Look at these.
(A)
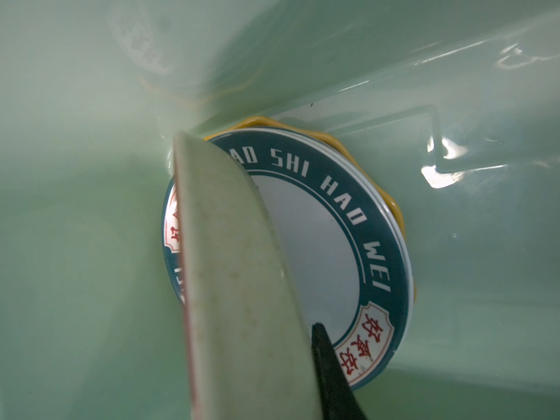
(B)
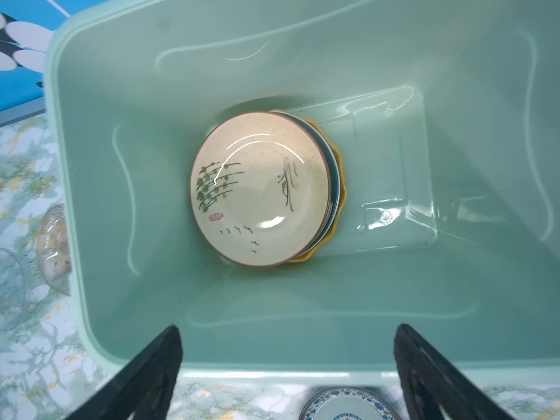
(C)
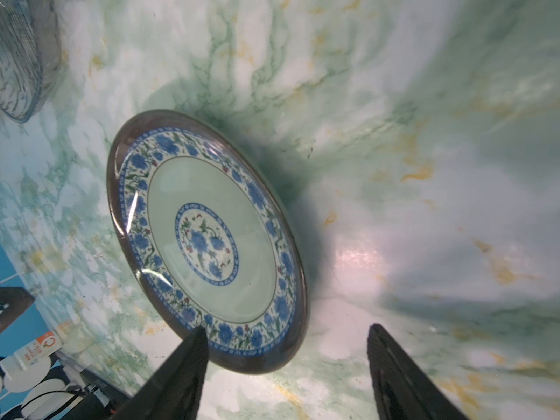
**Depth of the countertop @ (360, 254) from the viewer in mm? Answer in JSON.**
{"answer_mm": 101}

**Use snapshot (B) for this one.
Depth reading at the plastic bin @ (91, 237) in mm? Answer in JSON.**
{"answer_mm": 182}

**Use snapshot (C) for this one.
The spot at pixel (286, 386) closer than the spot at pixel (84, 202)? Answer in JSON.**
{"answer": true}

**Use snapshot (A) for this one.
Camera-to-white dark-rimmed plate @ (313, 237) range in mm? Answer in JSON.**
{"answer_mm": 137}

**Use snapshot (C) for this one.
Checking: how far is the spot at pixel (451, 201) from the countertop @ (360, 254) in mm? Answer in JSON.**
{"answer_mm": 38}

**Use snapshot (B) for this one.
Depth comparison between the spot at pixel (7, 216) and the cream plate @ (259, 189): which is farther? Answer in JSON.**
{"answer": "spot at pixel (7, 216)"}

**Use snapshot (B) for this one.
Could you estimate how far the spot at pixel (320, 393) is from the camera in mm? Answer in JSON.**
{"answer_mm": 339}

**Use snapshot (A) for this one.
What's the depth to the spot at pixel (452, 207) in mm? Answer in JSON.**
{"answer_mm": 138}

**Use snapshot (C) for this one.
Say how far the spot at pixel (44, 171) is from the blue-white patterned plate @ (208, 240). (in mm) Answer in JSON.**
{"answer_mm": 219}

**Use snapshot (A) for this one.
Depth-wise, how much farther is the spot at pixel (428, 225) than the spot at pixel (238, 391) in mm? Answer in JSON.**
{"answer_mm": 84}

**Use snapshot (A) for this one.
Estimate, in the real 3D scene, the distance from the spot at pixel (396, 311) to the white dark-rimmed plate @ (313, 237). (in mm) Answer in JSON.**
{"answer_mm": 55}

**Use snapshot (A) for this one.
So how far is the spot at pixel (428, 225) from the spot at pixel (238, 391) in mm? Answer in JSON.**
{"answer_mm": 137}

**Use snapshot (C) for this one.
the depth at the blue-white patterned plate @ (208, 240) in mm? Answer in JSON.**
{"answer_mm": 142}

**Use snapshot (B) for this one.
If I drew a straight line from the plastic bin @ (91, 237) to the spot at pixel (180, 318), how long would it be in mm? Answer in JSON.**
{"answer_mm": 95}

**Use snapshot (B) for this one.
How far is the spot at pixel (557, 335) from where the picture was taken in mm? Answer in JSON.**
{"answer_mm": 128}

